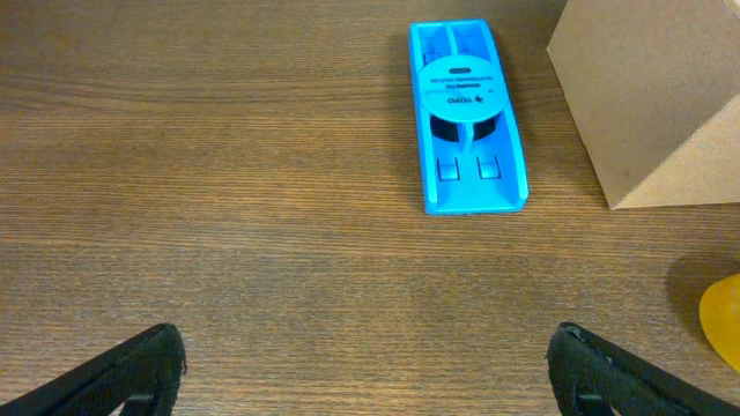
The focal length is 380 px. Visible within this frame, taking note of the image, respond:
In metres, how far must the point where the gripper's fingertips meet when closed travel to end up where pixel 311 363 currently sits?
0.090

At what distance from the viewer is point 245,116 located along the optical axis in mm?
246

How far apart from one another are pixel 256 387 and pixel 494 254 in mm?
131

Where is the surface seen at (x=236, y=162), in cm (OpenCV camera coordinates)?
(-8.2, -2.8, 22.8)

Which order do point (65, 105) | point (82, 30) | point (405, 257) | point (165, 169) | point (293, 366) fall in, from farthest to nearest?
point (82, 30), point (65, 105), point (165, 169), point (405, 257), point (293, 366)

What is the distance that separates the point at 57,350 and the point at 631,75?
30.7 cm

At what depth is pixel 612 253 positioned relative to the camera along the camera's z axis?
0.630ft

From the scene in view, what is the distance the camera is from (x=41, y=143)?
0.242m

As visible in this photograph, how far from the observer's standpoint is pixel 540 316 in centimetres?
17.9

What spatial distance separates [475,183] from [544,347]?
0.285 feet

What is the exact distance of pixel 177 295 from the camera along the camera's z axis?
19.0 centimetres

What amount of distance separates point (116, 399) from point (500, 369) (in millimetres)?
149

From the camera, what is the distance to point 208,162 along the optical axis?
0.752 ft

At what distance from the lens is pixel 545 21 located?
28.1 centimetres

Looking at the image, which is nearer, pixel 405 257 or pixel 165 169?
pixel 405 257

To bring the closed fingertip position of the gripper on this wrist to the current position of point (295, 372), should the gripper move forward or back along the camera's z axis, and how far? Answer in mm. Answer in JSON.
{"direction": "forward", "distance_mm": 76}

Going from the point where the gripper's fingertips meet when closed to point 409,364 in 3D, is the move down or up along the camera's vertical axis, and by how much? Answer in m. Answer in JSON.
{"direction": "down", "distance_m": 0.037}

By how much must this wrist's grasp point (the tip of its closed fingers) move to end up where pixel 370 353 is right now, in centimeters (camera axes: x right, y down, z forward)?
(0.1, 3.3, 7.9)

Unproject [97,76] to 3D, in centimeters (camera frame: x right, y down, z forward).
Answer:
(-19.8, -9.6, 27.0)

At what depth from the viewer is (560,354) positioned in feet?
0.300

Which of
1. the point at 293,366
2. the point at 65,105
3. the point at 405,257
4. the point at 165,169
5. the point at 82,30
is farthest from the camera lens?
the point at 82,30

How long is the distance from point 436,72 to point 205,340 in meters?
0.191

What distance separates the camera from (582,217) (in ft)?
0.664

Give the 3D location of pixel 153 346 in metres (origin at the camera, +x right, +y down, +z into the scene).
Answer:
(-0.048, 0.030, 0.082)

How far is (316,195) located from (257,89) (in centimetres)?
9.8

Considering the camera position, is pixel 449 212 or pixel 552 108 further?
pixel 552 108

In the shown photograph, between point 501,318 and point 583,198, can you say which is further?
point 583,198
